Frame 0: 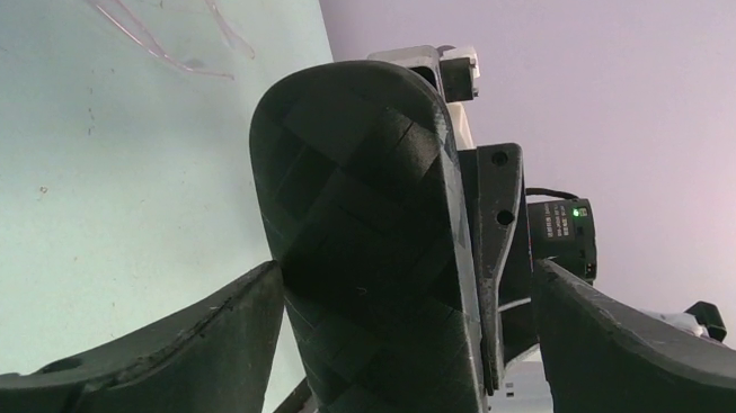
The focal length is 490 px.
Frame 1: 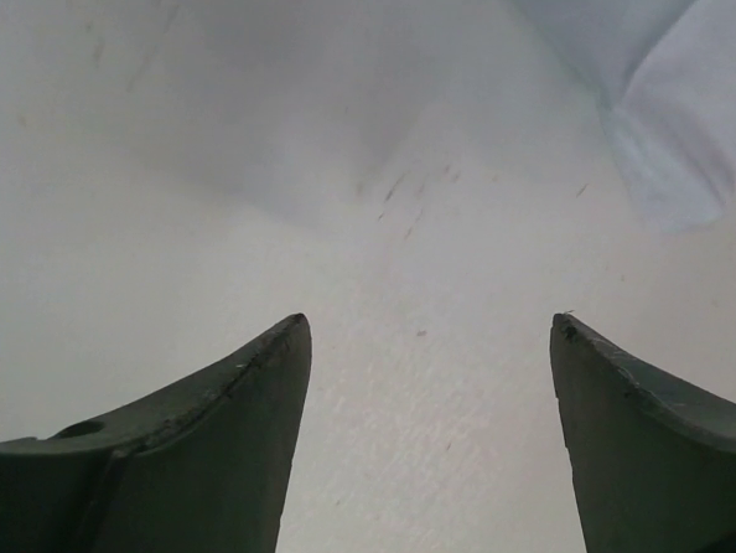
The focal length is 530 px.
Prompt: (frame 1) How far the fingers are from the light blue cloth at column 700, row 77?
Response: 11.9 cm

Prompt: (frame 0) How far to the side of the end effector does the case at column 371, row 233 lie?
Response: Left 1.0 cm

